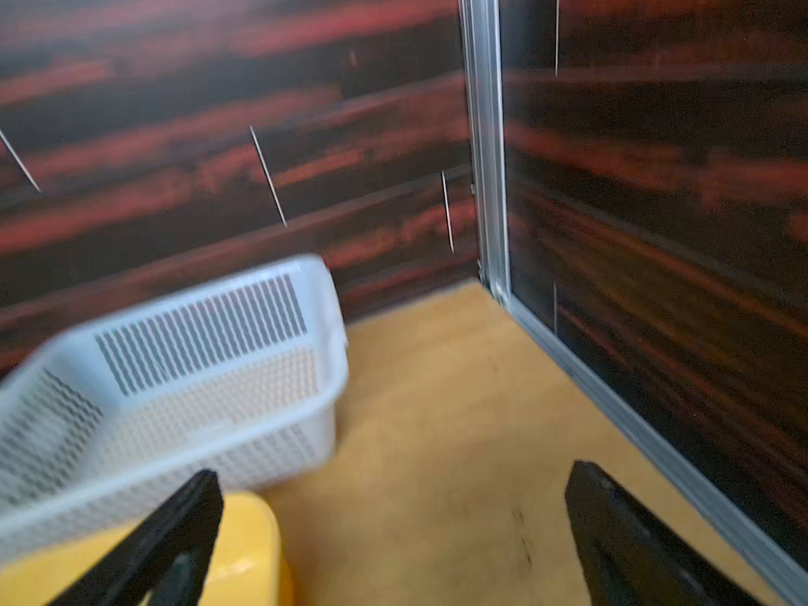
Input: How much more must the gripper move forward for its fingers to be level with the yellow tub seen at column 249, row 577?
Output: 8.9cm
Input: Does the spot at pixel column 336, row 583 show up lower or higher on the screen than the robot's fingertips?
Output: lower
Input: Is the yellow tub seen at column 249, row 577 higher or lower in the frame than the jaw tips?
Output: lower
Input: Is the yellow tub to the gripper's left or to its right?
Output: left
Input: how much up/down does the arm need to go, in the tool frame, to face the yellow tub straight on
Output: down 22.6cm
